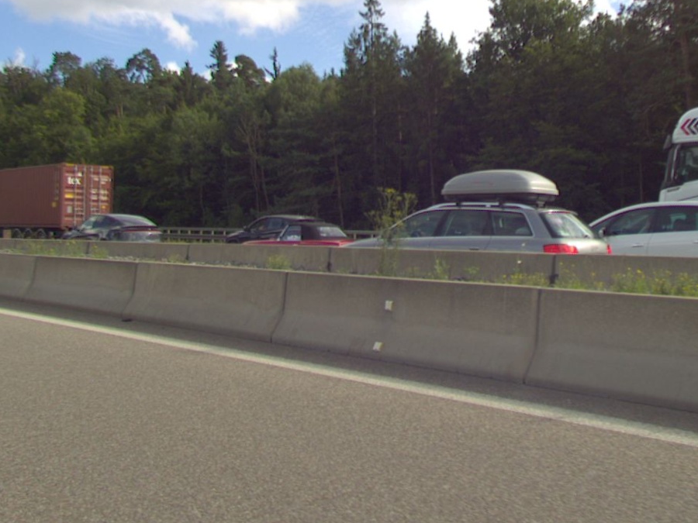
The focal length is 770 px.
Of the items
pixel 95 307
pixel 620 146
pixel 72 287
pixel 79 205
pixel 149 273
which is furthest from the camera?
pixel 620 146

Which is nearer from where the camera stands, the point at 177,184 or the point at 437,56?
the point at 437,56

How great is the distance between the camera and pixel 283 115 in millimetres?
76118

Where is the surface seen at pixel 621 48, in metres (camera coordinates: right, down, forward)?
(20.08, -15.24, 54.76)

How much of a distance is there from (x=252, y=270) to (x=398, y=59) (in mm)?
62339

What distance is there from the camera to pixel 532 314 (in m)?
6.77

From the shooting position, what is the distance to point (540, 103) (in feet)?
177

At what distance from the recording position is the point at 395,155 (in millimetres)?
62931

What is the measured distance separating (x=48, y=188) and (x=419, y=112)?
35231 mm

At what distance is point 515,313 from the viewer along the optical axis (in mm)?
6859

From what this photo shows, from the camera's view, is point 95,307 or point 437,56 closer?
point 95,307

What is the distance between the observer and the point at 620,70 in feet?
176

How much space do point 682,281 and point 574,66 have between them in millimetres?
49306

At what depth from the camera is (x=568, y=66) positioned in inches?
2026

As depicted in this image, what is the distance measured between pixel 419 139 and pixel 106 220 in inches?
1312

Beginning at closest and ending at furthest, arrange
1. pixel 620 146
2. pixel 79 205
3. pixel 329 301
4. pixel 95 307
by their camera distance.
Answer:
pixel 329 301 → pixel 95 307 → pixel 79 205 → pixel 620 146

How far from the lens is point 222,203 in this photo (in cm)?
8064

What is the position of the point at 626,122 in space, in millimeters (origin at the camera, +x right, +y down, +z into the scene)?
(19659, -9593, 52962)

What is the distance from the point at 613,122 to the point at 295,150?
28.9 metres

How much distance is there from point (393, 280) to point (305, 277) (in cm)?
140

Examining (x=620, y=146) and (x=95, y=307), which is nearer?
(x=95, y=307)

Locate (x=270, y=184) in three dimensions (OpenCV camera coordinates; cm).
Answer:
(-786, -772, 7942)

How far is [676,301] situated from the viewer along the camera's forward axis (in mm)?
5805
